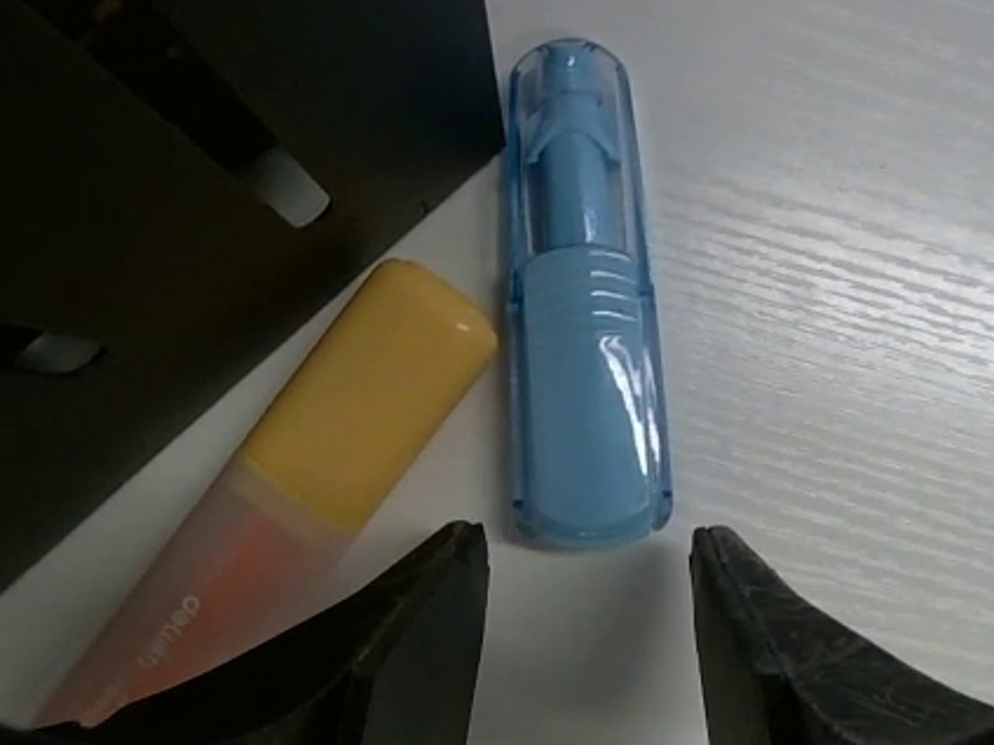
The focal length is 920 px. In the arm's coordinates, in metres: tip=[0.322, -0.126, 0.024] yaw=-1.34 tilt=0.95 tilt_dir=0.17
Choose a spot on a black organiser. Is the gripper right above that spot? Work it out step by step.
Black organiser: pixel (99, 219)
Spot straight below the gripper: (584, 542)
Gap right in the image ≈ -0.048 m
Gap up in the image ≈ 0.034 m
Image right, in the arm's axes = (cos(yaw), sin(yaw)) = (cos(-1.34), sin(-1.34)) = (0.229, -0.973)
Image up, in the arm's axes = (-sin(yaw), cos(yaw)) = (0.973, 0.229)
Move = gap right × image right + gap up × image up = -0.048 × (0.229, -0.973) + 0.034 × (0.973, 0.229) = (0.022, 0.054) m
Goal = tip + move = (0.322, -0.126) + (0.022, 0.054) = (0.344, -0.072) m
Length of the move = √(0.022² + 0.054²) = 0.058 m
Lined up (within 0.02 m)? 0.058 ≥ 0.02, so no
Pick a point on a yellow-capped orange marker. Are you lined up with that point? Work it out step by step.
Yellow-capped orange marker: pixel (310, 481)
Spot straight below the gripper: (584, 542)
Gap right in the image ≈ -0.042 m
Gap up in the image ≈ 0.010 m
Image right, in the arm's axes = (cos(yaw), sin(yaw)) = (cos(-1.34), sin(-1.34)) = (0.229, -0.973)
Image up, in the arm's axes = (-sin(yaw), cos(yaw)) = (0.973, 0.229)
Move = gap right × image right + gap up × image up = -0.042 × (0.229, -0.973) + 0.010 × (0.973, 0.229) = (0.000, 0.043) m
Goal = tip + move = (0.322, -0.126) + (0.000, 0.043) = (0.322, -0.083) m
Length of the move = √(0.000² + 0.043²) = 0.043 m
Lined up (within 0.02 m)? 0.043 ≥ 0.02, so no
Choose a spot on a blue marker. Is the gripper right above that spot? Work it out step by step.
Blue marker: pixel (587, 289)
Spot straight below the gripper: (584, 542)
Gap right in the image ≈ 0.000 m
Gap up in the image ≈ 0.041 m
Image right, in the arm's axes = (cos(yaw), sin(yaw)) = (cos(-1.34), sin(-1.34)) = (0.229, -0.973)
Image up, in the arm's axes = (-sin(yaw), cos(yaw)) = (0.973, 0.229)
Move = gap right × image right + gap up × image up = 0.000 × (0.229, -0.973) + 0.041 × (0.973, 0.229) = (0.040, 0.009) m
Goal = tip + move = (0.322, -0.126) + (0.040, 0.009) = (0.362, -0.117) m
Length of the move = √(0.040² + 0.009²) = 0.041 m
Lined up (within 0.02 m)? 0.041 ≥ 0.02, so no
